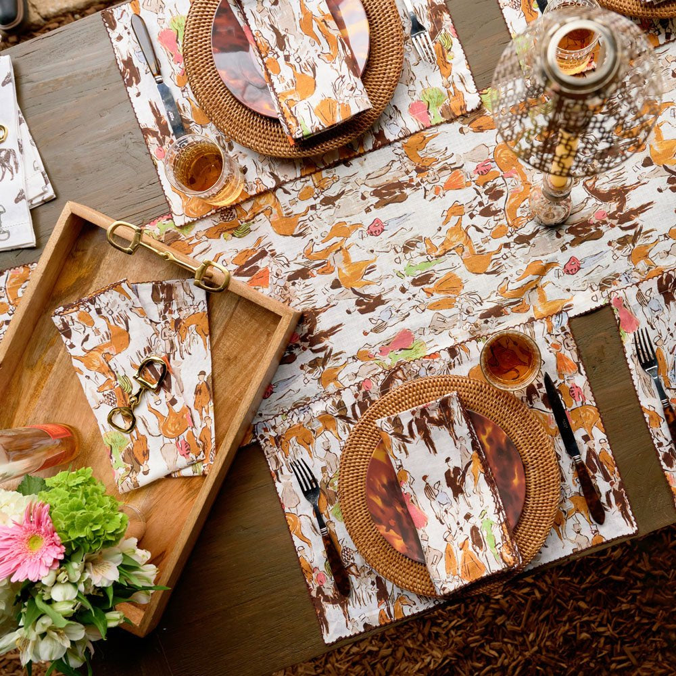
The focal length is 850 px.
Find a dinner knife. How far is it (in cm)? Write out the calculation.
Location: (574, 451)
Opposite edges: (545, 374), (600, 523)
Span in the image = sqrt((600 - 545)**2 + (523 - 374)**2) = 159 px
Physical span ~ 23.4 cm
Depth = focal length * physical span / span in the image = 850 * 23.4 / 159 = 125.1 cm
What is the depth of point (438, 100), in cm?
126.6
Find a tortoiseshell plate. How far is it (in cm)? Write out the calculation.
Location: (396, 502)
Opposite edges: (372, 514), (520, 457)
Span in the image = sqrt((520 - 372)**2 + (514 - 457)**2) = 159 px
Physical span ~ 22.5 cm
Depth = focal length * physical span / span in the image = 850 * 22.5 / 159 = 120.3 cm
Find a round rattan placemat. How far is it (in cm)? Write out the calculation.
Location: (486, 406)
Opposite edges: (342, 508), (553, 445)
Span in the image = sqrt((553 - 342)**2 + (508 - 445)**2) = 220 px
Physical span ~ 31.0 cm
Depth = focal length * physical span / span in the image = 850 * 31.0 / 220 = 119.8 cm
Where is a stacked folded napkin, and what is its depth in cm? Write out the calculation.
Location: (119, 357)
Opposite edges: (122, 282), (174, 474)
Span in the image = sqrt((174 - 122)**2 + (474 - 282)**2) = 199 px
Physical span ~ 29.0 cm
Depth = focal length * physical span / span in the image = 850 * 29.0 / 199 = 123.9 cm
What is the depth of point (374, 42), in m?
1.210
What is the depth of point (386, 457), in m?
1.210
